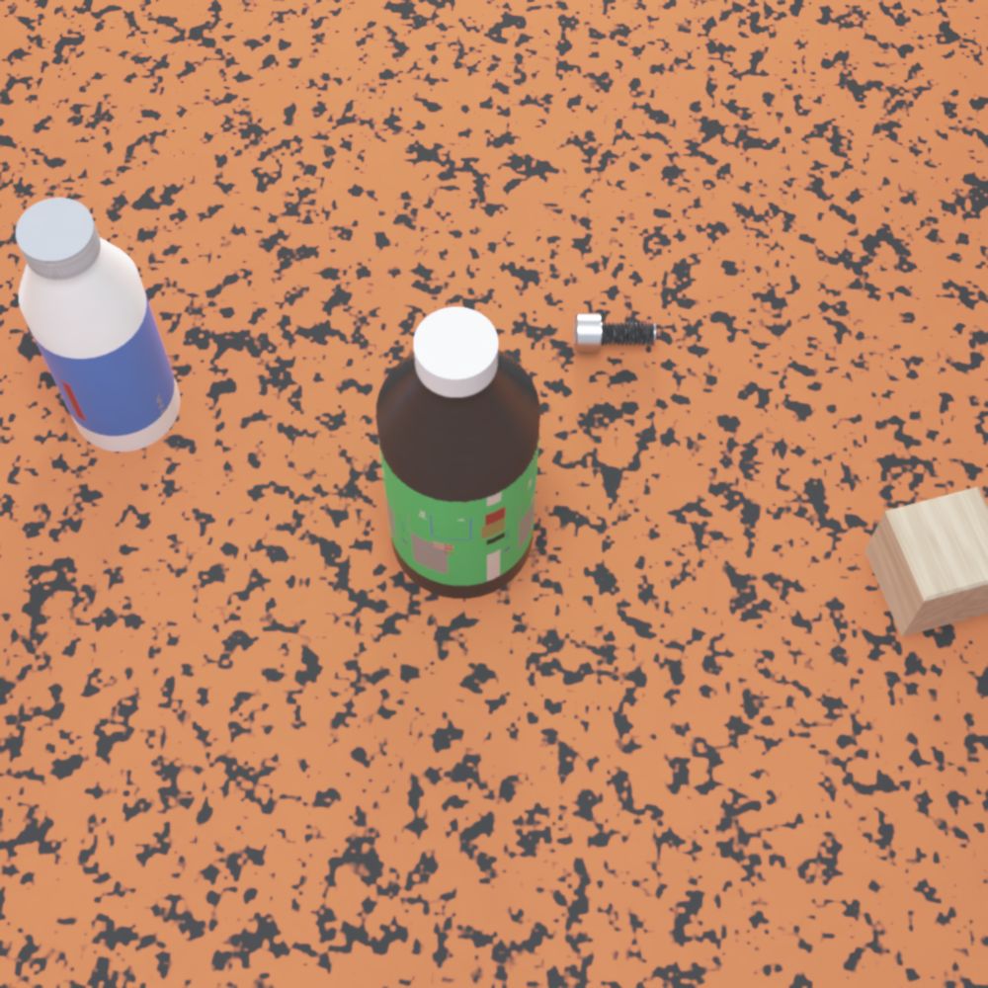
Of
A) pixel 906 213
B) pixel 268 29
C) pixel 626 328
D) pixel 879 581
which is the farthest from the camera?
pixel 268 29

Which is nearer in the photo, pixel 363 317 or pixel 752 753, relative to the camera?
pixel 752 753

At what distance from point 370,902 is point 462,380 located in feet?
0.72

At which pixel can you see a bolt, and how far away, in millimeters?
(610,333), 739 millimeters

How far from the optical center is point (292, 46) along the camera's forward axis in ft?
2.73

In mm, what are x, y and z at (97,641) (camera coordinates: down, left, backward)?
(64, 171, -684)

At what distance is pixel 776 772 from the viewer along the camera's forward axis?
659 millimetres

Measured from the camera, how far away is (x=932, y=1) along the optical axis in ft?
2.79

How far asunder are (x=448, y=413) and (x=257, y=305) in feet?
0.71

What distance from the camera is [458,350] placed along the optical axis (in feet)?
1.84

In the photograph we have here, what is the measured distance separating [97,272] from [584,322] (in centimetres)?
22.7

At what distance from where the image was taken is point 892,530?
0.66 metres

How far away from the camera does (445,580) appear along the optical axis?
67.6cm

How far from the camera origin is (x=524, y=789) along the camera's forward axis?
65.5 centimetres

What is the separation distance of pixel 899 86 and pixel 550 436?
0.911 ft

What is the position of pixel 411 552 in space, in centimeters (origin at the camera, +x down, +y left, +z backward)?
(2.5, 3.5, -66.8)

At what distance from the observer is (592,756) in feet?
2.17

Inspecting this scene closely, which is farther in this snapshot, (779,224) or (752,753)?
(779,224)
